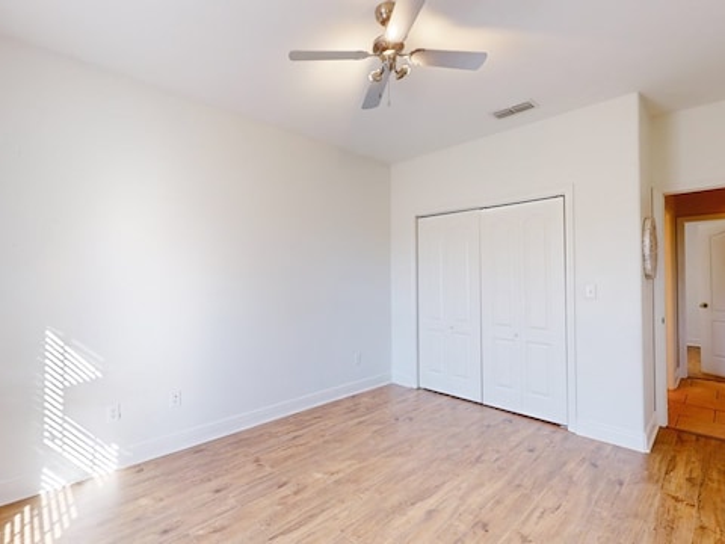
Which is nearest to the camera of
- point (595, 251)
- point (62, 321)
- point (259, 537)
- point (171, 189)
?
point (259, 537)

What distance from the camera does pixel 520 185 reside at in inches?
151

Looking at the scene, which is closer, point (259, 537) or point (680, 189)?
point (259, 537)

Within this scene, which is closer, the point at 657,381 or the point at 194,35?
the point at 194,35

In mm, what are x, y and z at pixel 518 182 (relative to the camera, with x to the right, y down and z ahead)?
(1421, -830, 3837)

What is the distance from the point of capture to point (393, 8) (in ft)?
6.58

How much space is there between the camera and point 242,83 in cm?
280

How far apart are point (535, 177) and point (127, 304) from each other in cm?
353

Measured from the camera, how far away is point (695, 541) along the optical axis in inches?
82.6

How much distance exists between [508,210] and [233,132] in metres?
2.62

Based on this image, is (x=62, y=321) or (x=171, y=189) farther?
(x=171, y=189)

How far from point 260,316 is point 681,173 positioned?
3744 mm

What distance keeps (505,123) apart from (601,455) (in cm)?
277

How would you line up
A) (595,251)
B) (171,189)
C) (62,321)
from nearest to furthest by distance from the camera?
(62,321) < (171,189) < (595,251)

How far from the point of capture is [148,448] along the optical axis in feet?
9.01

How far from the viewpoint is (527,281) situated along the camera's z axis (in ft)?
12.5

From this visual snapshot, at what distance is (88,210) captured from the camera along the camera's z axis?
97.3 inches

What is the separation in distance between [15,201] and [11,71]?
2.51ft

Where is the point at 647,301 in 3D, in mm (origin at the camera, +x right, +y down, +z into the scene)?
(2224, 233, 3376)

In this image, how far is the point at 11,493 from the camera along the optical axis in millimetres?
2131

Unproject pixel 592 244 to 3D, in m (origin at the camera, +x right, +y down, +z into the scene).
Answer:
(1.84, -0.23, 3.42)

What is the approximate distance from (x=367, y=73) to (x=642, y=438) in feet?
10.8

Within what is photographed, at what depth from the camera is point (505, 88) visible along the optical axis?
304 cm
